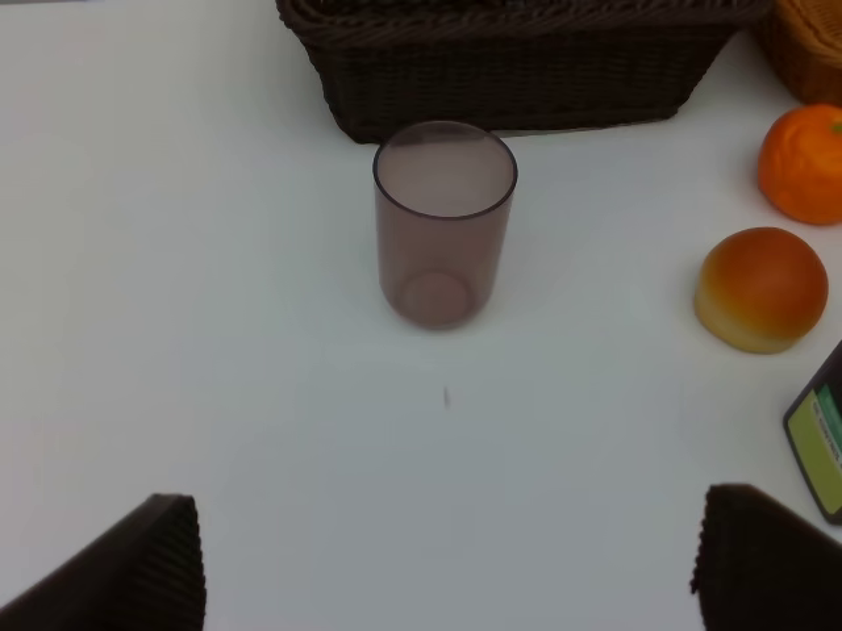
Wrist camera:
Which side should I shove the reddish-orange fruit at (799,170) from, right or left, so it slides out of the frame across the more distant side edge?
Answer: right
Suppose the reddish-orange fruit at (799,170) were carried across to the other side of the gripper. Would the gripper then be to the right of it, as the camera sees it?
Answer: yes
